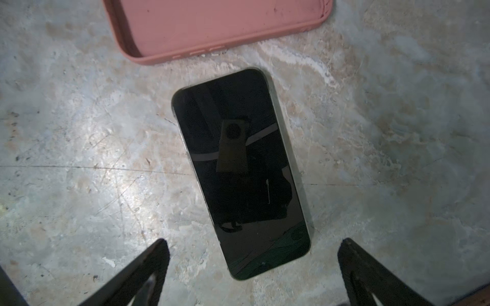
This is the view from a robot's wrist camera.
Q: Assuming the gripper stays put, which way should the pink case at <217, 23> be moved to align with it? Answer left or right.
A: Right
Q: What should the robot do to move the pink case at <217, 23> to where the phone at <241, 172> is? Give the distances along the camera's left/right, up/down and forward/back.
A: Right: 1.6 cm / down: 9.9 cm / forward: 1.0 cm
